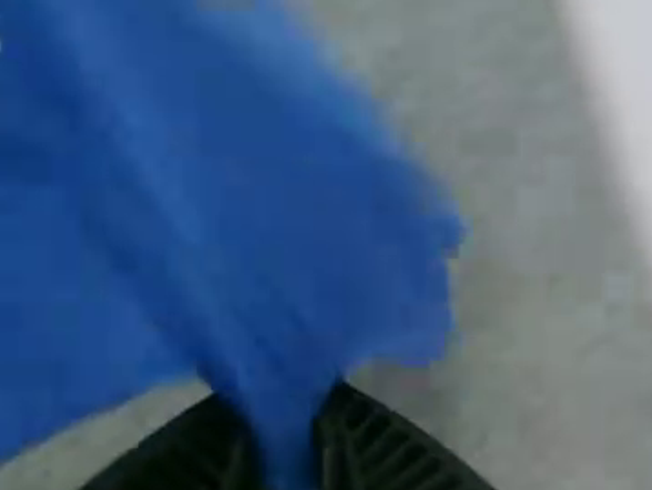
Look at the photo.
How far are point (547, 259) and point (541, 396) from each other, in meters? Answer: 0.057 meters
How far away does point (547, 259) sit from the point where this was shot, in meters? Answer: 0.329 meters
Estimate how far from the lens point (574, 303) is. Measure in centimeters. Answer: 33.9 centimeters
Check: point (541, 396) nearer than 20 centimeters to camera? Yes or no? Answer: No
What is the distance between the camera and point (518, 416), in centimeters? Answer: 32.8 centimeters
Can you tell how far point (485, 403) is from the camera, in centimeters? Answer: 31.8 centimeters
